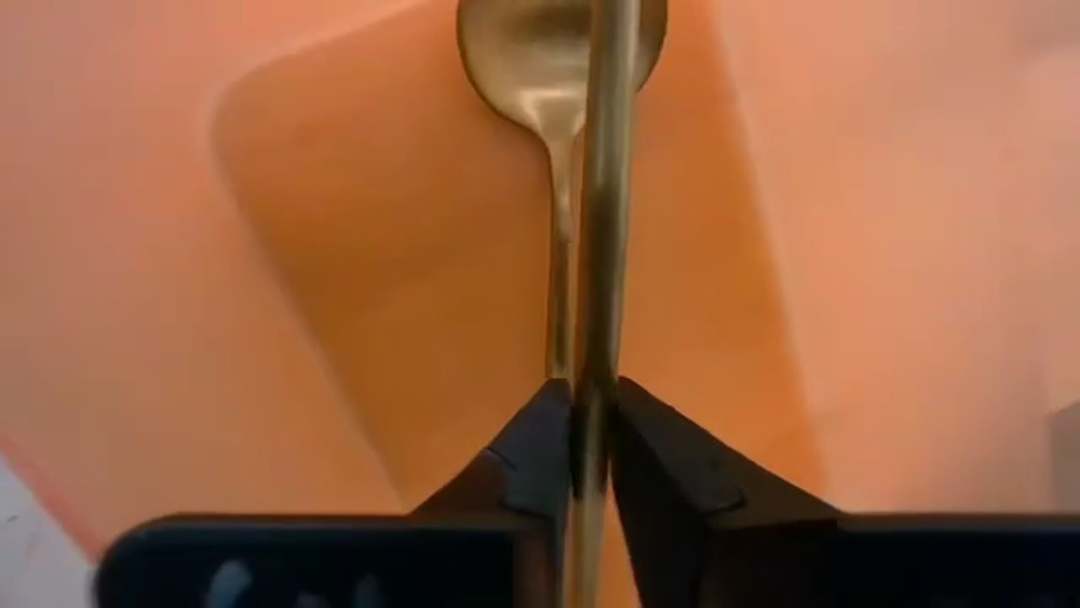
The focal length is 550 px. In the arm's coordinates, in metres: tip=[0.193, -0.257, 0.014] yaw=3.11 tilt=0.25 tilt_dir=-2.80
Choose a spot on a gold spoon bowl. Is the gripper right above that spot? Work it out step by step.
Gold spoon bowl: at (532, 49)
Spot straight below the gripper: (569, 371)
Gap right in the picture: about -0.008 m
Gap up in the picture: about 0.068 m
Picture right, in the arm's axes = (cos(yaw), sin(yaw)) = (cos(3.11), sin(3.11)) = (-1.000, 0.032)
Picture up, in the arm's axes = (-sin(yaw), cos(yaw)) = (-0.032, -1.000)
Move = gap right * picture right + gap up * picture up = -0.008 * (-1.000, 0.032) + 0.068 * (-0.032, -1.000) = (0.006, -0.068) m
New position = tip + move = (0.193, -0.257) + (0.006, -0.068) = (0.199, -0.325) m
Length of the move = sqrt(0.006^2 + (-0.068)^2) = 0.068 m
Lined up (within 0.02 m)? 0.068 >= 0.02, so no
